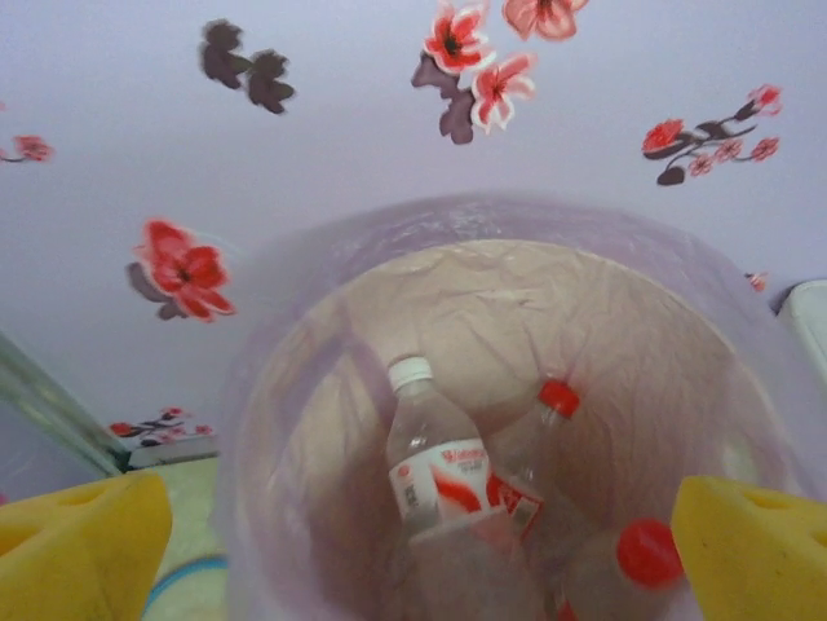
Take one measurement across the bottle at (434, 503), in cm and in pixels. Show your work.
True size ≈ 5.9 cm
Opposite edges: (402, 516), (486, 484)
Apparent size = √((486 − 402)² + (516 − 484)²) = 90 px
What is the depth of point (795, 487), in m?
0.20
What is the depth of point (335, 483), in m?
0.37
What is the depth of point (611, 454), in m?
0.40
